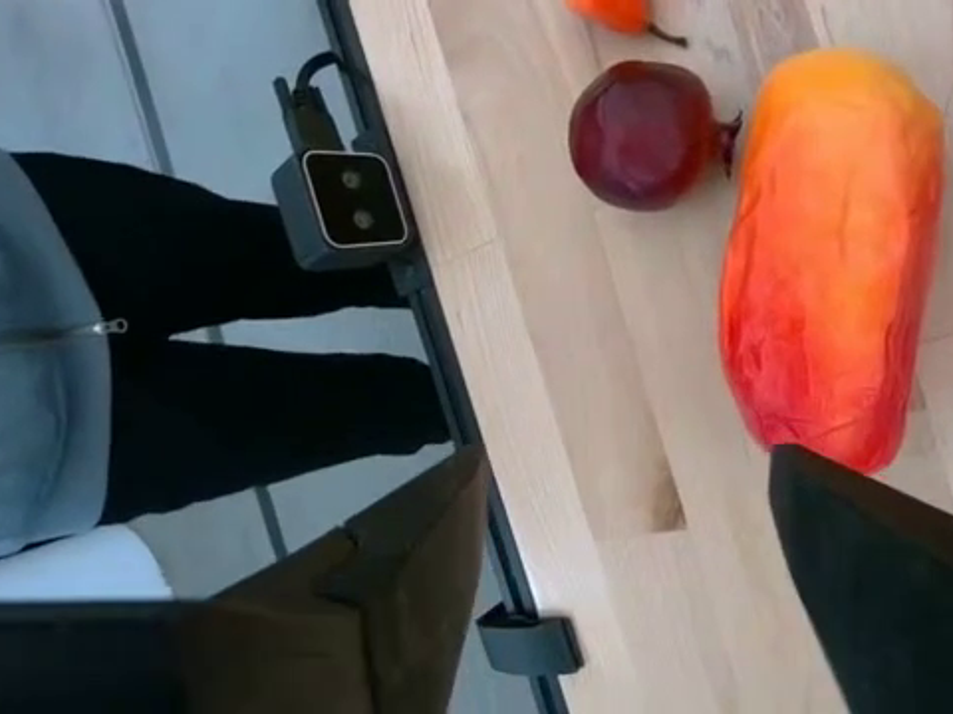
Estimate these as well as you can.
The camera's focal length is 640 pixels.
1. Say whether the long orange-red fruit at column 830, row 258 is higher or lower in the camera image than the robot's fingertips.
Higher
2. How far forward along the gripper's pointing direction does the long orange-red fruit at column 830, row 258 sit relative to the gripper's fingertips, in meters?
0.063 meters
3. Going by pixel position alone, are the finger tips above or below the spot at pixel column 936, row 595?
Above
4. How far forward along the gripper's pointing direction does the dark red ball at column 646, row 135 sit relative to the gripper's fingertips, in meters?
0.107 meters
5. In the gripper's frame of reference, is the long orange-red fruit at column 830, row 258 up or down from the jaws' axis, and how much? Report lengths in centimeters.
Up: 2.4 centimeters
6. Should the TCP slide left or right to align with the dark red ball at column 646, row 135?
Right
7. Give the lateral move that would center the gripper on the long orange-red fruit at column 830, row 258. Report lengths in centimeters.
Right: 5.6 centimeters
